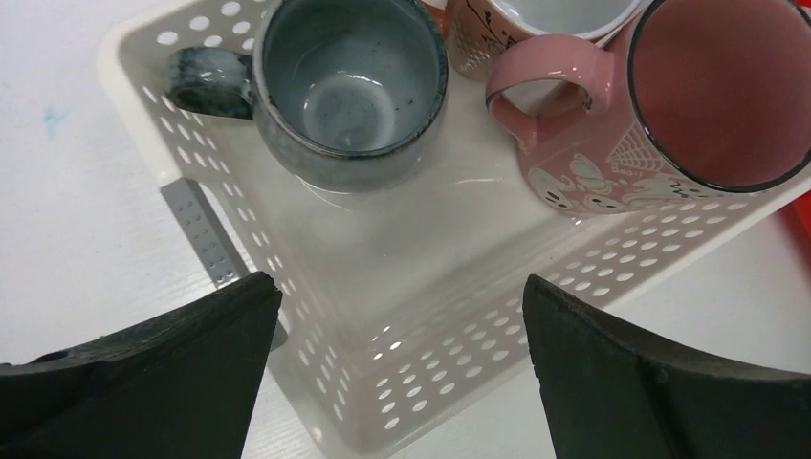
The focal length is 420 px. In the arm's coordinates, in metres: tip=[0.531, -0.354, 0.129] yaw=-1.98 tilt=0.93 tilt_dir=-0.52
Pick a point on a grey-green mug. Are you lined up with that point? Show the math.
Grey-green mug: at (349, 85)
Where the gripper would land if it went straight down: (381, 267)
Error right in the image ≈ -0.020 m
Error up in the image ≈ 0.108 m
Image right, in the arm's axes = (cos(yaw), sin(yaw)) = (cos(-1.98), sin(-1.98)) = (-0.398, -0.917)
Image up, in the arm's axes = (-sin(yaw), cos(yaw)) = (0.917, -0.398)
Move = error right * image right + error up * image up = -0.020 * (-0.398, -0.917) + 0.108 * (0.917, -0.398) = (0.107, -0.025) m
Target = tip + move = (0.531, -0.354) + (0.107, -0.025) = (0.638, -0.379) m
Distance to move = sqrt(0.107^2 + (-0.025)^2) = 0.110 m
Lined up (within 0.02 m)? 0.110 >= 0.02, so no
